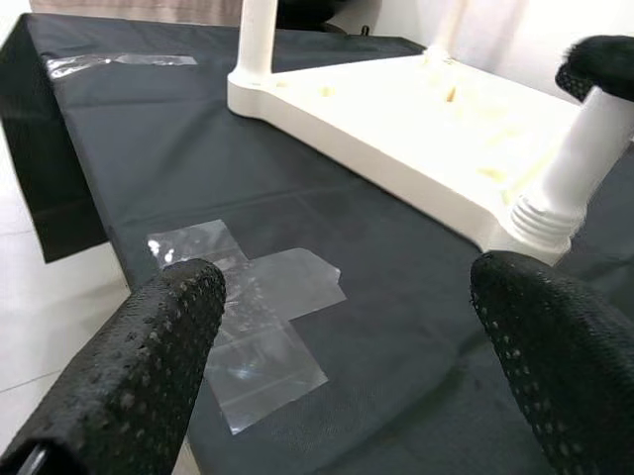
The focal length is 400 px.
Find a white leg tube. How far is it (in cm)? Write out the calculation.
Pixel: (252, 71)
Edges: (240, 40), (273, 43)
Apparent span = √((273 - 240)² + (43 - 40)²) = 33 px
Actual span ≈ 3.3 cm
Depth = focal length × actual span / apparent span = 400 × 3.3 / 33 = 40.0 cm
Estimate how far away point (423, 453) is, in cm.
17.8
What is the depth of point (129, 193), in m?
0.290
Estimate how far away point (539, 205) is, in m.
0.275
